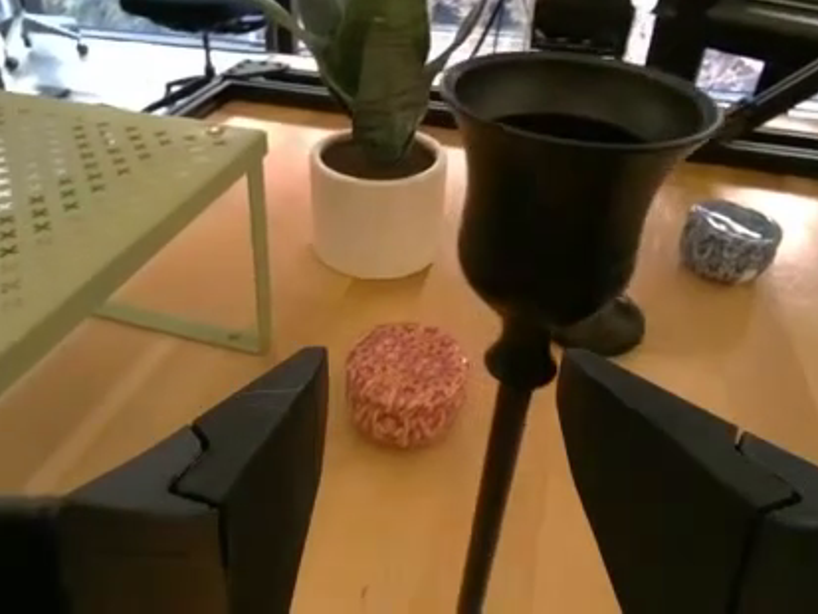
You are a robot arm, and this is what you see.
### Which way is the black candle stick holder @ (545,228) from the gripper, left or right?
It's right for the black candle stick holder @ (545,228).

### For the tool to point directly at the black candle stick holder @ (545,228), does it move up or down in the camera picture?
Up, in its own frame.

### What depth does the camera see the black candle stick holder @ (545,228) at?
That's 8.4 centimeters.

